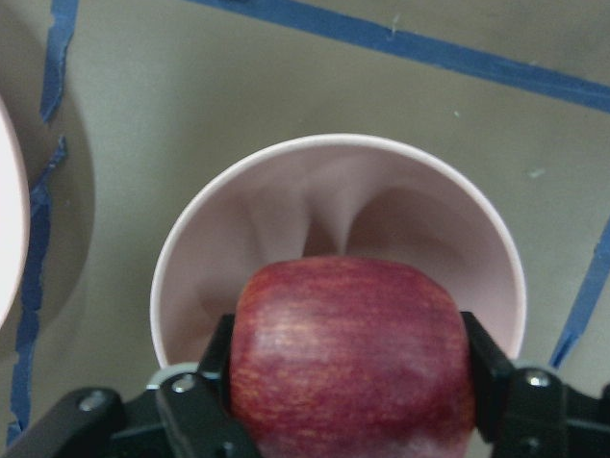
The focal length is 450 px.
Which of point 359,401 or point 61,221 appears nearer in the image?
point 359,401

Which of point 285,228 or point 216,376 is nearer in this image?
point 216,376

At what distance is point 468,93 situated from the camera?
178mm

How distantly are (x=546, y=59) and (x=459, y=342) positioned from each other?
0.121m

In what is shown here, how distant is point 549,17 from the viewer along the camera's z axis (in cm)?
17.0

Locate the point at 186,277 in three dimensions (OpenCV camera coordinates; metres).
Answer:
(-0.041, 0.017, 0.158)

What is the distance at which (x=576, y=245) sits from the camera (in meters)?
0.192

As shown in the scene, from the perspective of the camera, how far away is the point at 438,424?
11.6 centimetres

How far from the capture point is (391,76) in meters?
0.177

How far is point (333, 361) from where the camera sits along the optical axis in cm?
11.6

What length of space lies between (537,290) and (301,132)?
0.409ft

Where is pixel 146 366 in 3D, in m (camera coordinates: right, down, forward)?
(-0.073, 0.064, 0.210)

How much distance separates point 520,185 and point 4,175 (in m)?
0.203

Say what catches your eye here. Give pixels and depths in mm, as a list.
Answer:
- apple (349,330): 120 mm
- bowl (286,205): 190 mm

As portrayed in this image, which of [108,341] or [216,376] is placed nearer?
[216,376]

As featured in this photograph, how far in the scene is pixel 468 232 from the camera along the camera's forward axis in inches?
6.04

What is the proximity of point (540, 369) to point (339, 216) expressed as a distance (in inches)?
3.89

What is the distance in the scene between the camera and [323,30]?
17.3 centimetres
